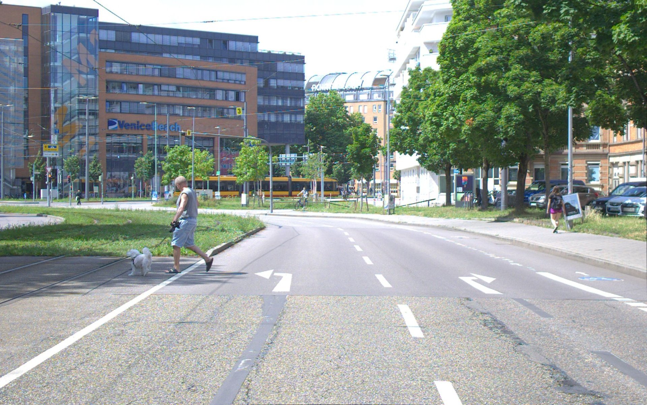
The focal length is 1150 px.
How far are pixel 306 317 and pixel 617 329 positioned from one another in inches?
140

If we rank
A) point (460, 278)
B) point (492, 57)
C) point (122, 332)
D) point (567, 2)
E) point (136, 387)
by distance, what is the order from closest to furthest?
point (136, 387), point (122, 332), point (460, 278), point (567, 2), point (492, 57)

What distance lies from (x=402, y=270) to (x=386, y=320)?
8.57 metres

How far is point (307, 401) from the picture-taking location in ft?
27.7

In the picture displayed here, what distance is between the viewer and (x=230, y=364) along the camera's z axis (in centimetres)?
1010

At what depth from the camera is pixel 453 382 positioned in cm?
923

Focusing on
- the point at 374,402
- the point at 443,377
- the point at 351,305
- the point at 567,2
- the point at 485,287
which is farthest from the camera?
the point at 567,2

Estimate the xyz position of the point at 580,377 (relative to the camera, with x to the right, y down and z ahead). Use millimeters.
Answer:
(2144, 1472, 9551)

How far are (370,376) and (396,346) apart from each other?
1804mm

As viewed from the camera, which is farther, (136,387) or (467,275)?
(467,275)

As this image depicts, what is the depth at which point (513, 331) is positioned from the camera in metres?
12.6

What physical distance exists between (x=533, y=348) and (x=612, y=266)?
1361 cm

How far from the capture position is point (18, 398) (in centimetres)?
848

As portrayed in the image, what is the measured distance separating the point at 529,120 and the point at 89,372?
39.0m

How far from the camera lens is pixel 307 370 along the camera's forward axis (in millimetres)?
9807

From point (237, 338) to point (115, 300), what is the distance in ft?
13.4

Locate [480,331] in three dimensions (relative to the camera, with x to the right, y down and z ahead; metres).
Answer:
(1.73, 1.43, 12.54)

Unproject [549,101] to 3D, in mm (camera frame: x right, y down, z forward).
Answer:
(9480, -3990, 48025)

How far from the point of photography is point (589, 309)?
15.0m

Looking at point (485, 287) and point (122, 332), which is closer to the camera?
point (122, 332)

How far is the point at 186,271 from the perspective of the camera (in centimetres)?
1967

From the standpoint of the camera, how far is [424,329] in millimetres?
12590

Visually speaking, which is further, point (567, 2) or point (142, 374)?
point (567, 2)
